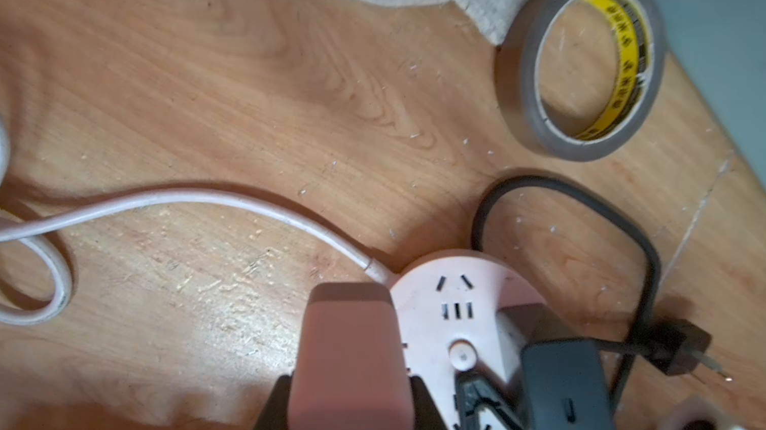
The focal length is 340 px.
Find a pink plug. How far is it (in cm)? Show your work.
Location: (349, 378)
Endpoints: (288, 397), (412, 397)
Size in pixels = 412 - 288 = 124 px
True size ≈ 2.5 cm
Depth = focal length × true size / size in pixels = 340 × 2.5 / 124 = 6.9 cm
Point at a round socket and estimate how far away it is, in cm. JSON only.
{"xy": [459, 306], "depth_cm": 19.1}
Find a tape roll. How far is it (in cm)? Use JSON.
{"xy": [528, 84], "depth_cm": 18.5}
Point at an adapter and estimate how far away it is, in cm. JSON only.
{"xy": [571, 409], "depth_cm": 13.1}
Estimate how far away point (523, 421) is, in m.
0.150
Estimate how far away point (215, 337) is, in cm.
20.7
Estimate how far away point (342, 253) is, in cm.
21.1
